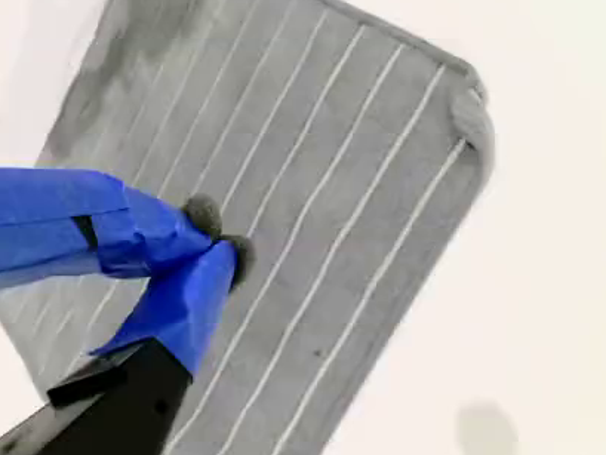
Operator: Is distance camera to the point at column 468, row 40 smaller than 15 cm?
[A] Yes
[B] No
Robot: B
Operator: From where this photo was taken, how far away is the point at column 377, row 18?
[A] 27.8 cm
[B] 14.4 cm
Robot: A
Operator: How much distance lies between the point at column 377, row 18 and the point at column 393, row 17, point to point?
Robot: 0.7 cm.
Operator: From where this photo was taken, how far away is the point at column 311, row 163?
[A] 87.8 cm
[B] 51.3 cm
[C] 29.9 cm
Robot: C
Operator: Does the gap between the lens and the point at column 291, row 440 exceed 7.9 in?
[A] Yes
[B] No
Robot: A
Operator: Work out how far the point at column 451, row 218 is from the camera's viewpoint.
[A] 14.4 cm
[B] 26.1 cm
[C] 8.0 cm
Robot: B
